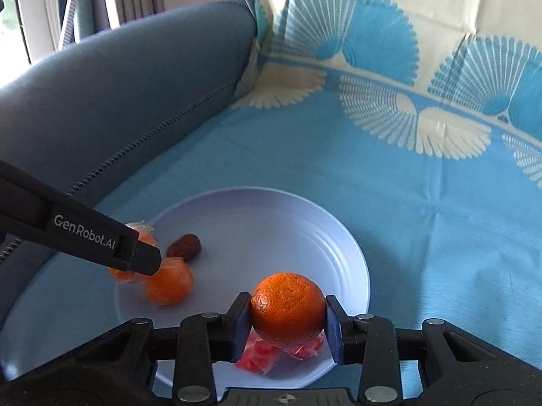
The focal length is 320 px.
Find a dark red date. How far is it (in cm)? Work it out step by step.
Position in the image: (184, 245)
Edge pixels: (175, 240), (194, 259)
Size in the image = √((194 − 175)² + (259 − 240)²) = 27 px
Real size ≈ 2.3 cm
Distance = focal length × real size ÷ size in the image = 320 × 2.3 ÷ 27 = 27.3 cm
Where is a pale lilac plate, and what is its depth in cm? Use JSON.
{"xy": [274, 214], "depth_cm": 29.5}
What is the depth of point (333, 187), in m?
0.348
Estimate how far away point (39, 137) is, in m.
0.228
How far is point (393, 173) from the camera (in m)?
0.369
